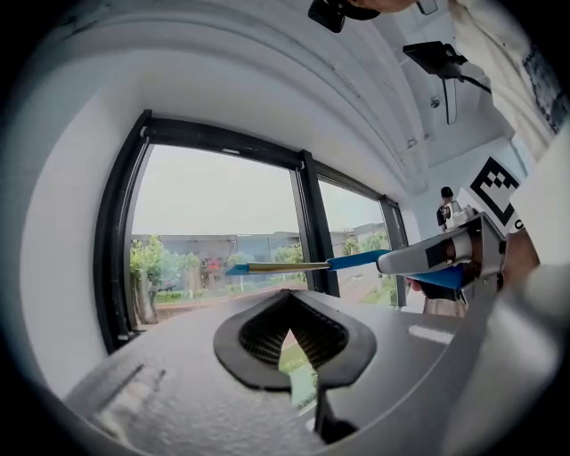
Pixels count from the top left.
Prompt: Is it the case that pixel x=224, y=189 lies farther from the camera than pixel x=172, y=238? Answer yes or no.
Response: yes

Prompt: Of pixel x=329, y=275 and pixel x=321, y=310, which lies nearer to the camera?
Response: pixel x=321, y=310

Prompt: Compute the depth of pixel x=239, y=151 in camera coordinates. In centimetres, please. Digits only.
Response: 56.1

